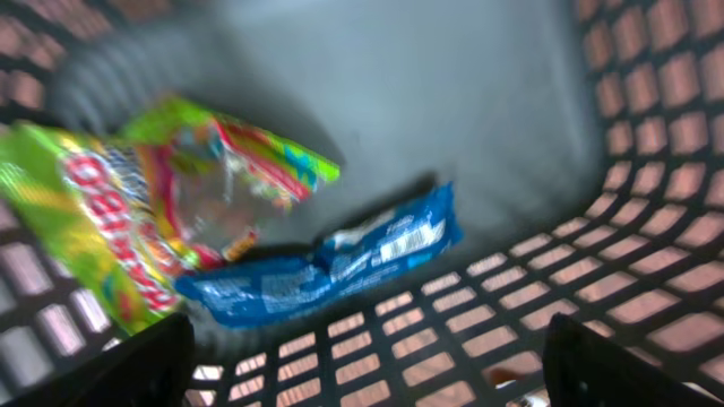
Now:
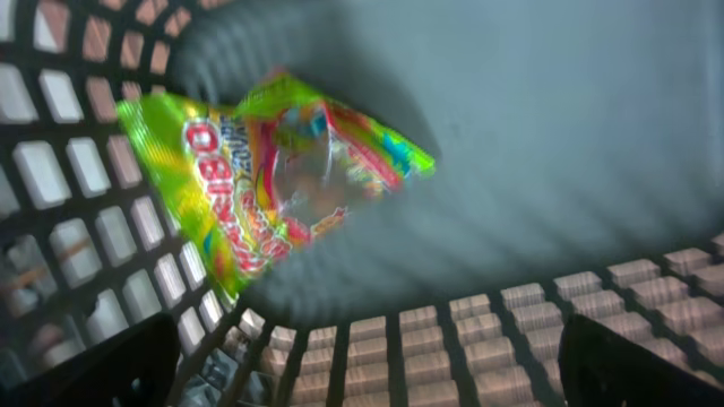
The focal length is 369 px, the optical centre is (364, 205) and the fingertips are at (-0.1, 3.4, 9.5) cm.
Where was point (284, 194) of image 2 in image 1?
[187, 220]
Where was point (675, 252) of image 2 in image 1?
[565, 223]
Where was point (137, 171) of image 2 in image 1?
[10, 216]
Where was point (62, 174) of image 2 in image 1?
out of view
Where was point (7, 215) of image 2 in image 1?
out of view
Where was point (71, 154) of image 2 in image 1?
out of view
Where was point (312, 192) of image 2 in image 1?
[218, 215]
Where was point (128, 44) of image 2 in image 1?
out of view
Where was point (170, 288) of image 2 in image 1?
[63, 341]
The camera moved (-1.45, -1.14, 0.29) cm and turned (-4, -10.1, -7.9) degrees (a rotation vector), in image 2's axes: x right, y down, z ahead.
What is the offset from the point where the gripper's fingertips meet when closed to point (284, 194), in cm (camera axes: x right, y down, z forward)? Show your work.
Same point in image 1: (187, 220)
Lens distortion: small
With the camera's turn undone = (187, 220) rotated by (4, 10.1, 7.9) degrees = (262, 175)
Shift in x = 262 - 284 = -22 px
Pixels from centre = 262 - 364 = -102 px
Depth = (focal length · move right - pixels from centre · move ahead) / shift = (369 · (-1.45) - (-102) · 0.29) / (-22) = (-535.05 - (-29.58)) / (-22) = -505.47 / (-22) = 23.0 cm
Right of the camera = (x - centre x) · depth / focal length = (284 - 364) · 23.0 / 369 = -5.0 cm
Down from the camera = (y - centre y) · depth / focal length = (194 - 205) · 23.0 / 369 = -0.7 cm
Offset = (right, down, depth) - fingertips = (-5.0, -0.7, 23.0) - (-0.1, 3.4, 9.5) = (-4.9, -4.1, 13.5) cm
Between the fingers? no
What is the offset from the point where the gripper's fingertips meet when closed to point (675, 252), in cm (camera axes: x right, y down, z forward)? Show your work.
Same point in image 1: (565, 223)
Lens distortion: small, but the parallax is too slight for a reliable depth
Depth by eye ≈ 24.2 cm
Right of the camera ≈ 20.8 cm
Down from the camera ≈ 3.2 cm
Offset = (right, down, depth) - fingertips = (20.8, 3.2, 24.2) - (-0.1, 3.4, 9.5) = (20.9, -0.2, 14.7) cm
Between the fingers? no
